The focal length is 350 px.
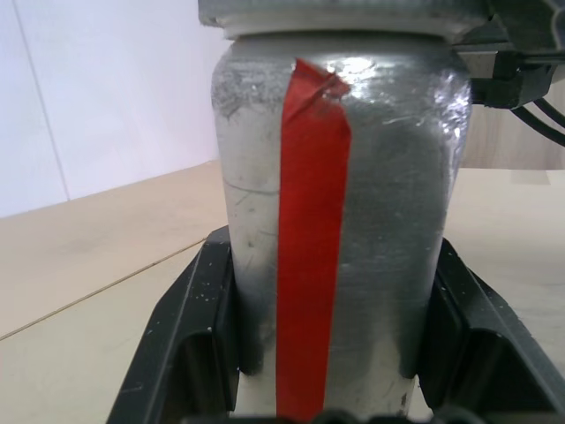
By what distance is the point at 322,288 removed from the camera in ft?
0.197

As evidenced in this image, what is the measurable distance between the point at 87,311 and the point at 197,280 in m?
0.245

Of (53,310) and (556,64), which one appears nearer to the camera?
(556,64)

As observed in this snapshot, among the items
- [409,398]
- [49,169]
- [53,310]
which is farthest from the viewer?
[49,169]

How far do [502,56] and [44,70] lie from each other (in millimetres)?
689

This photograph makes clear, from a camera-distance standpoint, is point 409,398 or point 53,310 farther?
point 53,310

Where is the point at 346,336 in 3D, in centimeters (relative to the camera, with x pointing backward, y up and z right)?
(-6.3, -2.3, 1.2)

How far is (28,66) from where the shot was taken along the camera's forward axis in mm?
552

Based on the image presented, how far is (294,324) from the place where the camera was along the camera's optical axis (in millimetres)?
63

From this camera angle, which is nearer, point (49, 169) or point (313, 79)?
point (313, 79)

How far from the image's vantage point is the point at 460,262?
70 millimetres

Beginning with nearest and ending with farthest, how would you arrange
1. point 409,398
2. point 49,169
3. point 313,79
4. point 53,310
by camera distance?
point 313,79 → point 409,398 → point 53,310 → point 49,169

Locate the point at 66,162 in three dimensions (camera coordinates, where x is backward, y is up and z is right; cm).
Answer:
(-60.7, 8.9, -38.1)

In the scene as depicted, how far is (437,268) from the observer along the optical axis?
0.225ft

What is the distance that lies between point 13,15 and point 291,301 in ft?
2.315

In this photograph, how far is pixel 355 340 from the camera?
0.209ft

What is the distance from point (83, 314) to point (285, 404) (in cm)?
24.4

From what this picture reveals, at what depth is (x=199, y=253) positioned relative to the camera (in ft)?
0.241

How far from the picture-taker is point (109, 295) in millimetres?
284

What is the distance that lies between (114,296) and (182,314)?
0.844 ft

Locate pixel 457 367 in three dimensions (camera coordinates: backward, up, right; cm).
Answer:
(-6.0, -2.7, 3.1)

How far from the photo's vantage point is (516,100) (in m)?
0.092

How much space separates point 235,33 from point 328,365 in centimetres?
6.3
